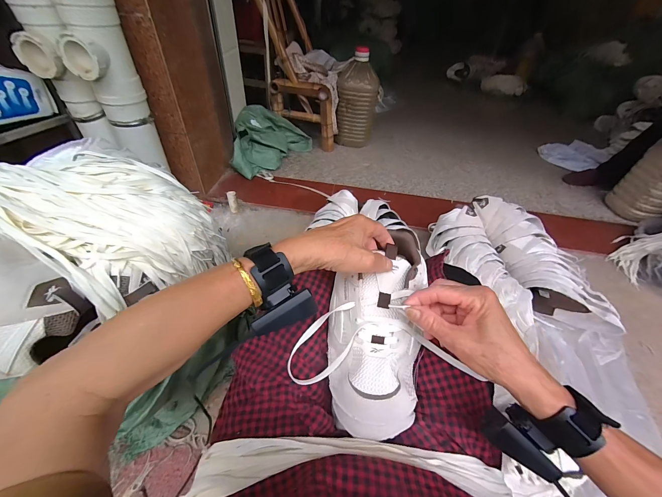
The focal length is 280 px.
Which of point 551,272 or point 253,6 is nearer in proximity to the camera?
point 551,272

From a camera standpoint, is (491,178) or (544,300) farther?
(491,178)

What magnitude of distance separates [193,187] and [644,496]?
120.3cm

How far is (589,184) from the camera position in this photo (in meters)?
1.240

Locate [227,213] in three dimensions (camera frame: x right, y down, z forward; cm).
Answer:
(-39.3, -13.5, 106.7)

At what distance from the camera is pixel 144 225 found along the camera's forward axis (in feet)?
1.366

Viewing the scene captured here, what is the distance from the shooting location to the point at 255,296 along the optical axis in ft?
0.850

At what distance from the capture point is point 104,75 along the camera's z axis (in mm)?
673

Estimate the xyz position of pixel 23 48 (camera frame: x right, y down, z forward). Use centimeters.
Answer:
(-72.0, -46.8, 65.5)

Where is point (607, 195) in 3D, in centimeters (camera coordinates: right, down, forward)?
(115.6, -22.0, 117.2)

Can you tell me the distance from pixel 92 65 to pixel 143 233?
21.42 inches

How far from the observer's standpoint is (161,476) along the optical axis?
60.8cm

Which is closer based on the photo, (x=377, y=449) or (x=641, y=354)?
(x=377, y=449)

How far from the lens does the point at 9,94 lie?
0.721 meters

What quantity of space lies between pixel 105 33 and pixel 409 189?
104.0 centimetres

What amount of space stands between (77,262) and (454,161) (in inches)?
57.42

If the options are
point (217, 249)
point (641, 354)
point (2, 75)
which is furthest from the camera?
point (641, 354)

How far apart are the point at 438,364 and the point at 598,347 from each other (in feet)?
2.444

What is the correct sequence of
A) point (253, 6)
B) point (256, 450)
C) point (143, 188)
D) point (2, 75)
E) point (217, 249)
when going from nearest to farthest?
point (256, 450) < point (143, 188) < point (217, 249) < point (2, 75) < point (253, 6)

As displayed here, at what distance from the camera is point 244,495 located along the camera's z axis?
0.844 ft

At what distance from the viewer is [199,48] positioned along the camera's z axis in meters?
0.915

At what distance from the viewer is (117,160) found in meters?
0.491

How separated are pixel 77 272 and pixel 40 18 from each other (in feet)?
2.331
